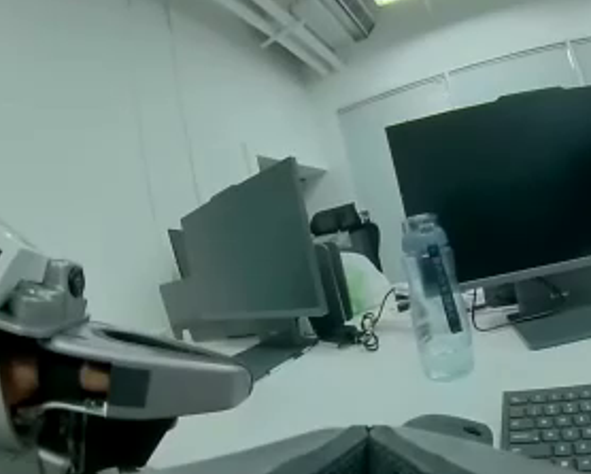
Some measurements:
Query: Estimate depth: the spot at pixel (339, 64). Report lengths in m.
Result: Roughly 3.21m.
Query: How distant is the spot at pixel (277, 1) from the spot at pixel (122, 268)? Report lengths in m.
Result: I get 2.62m.
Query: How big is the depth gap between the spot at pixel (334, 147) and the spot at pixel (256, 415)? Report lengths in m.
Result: It's 2.88m deeper.
